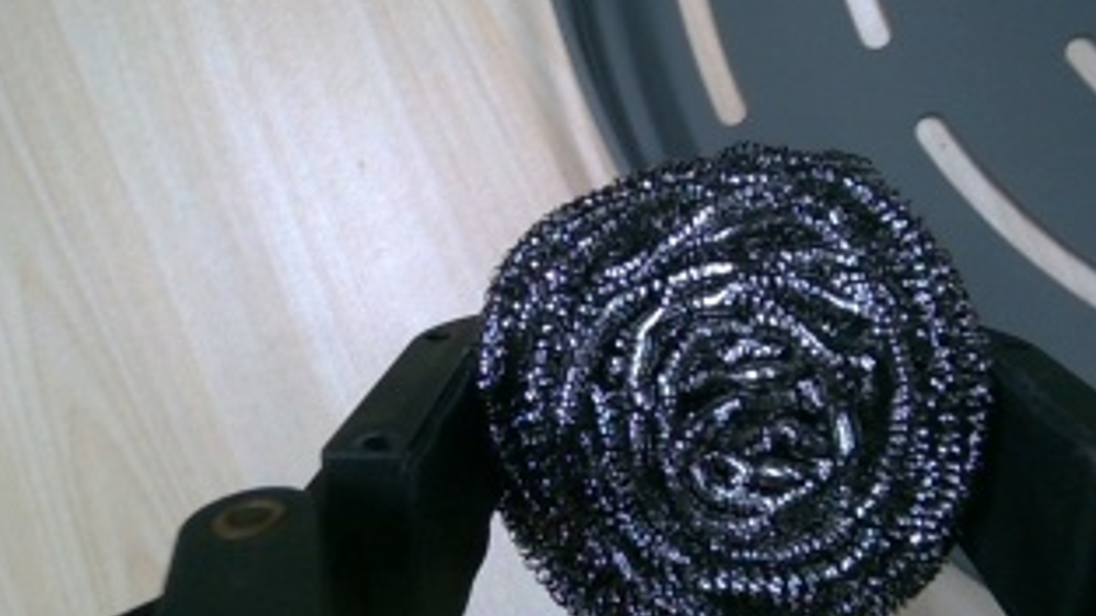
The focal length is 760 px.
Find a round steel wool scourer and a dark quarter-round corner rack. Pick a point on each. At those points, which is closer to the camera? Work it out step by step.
Round steel wool scourer: at (737, 355), depth ≈ 6.5 cm
Dark quarter-round corner rack: at (1090, 57), depth ≈ 18.3 cm
Depths: 6.5 < 18.3
Closer to the camera: round steel wool scourer
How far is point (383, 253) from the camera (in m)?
0.20
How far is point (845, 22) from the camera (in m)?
0.19
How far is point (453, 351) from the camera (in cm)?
8.7
